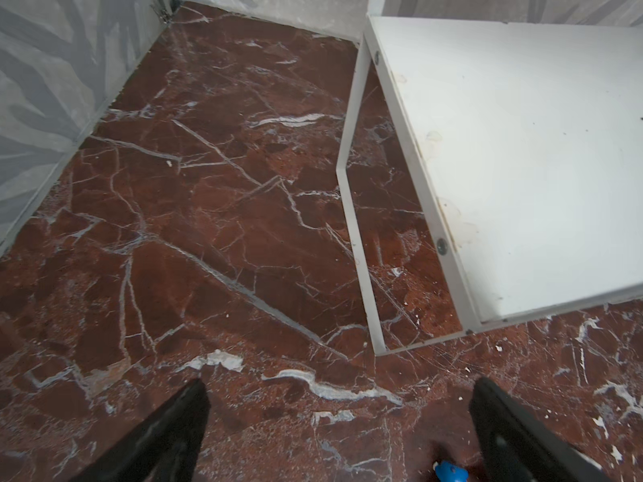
**Question:** depth of point column 302, row 261
(a) 11.3 inches
(b) 6.2 inches
**Answer:** (a) 11.3 inches

**Question:** How far does point column 479, row 242 lie from the point of view of this shot?
(a) 2.3 inches
(b) 5.0 inches
**Answer:** (b) 5.0 inches

**Question:** Point column 607, row 124 is how far from the camera?
(a) 6.4 inches
(b) 3.8 inches
**Answer:** (a) 6.4 inches

**Question:** Quick check: how far is point column 479, row 242 from point column 373, row 218?
(a) 11.5 inches
(b) 17.6 inches
(c) 7.5 inches
(d) 27.0 inches
**Answer:** (c) 7.5 inches

**Question:** Using depth, how far is point column 238, row 156 from point column 607, row 124?
(a) 13.1 inches
(b) 27.2 inches
**Answer:** (a) 13.1 inches

**Question:** I need to know: is point column 488, row 249 nearer the camera than point column 192, row 360 is?
(a) Yes
(b) No
**Answer:** (a) Yes

**Question:** How far is point column 373, row 218 from me, looking through this camera?
(a) 12.4 inches
(b) 55.1 inches
(c) 116.3 inches
(d) 26.1 inches
**Answer:** (a) 12.4 inches

**Question:** If I'm looking through this camera, how far away is point column 238, row 156?
(a) 6.3 inches
(b) 13.2 inches
(c) 58.1 inches
(d) 27.7 inches
**Answer:** (b) 13.2 inches

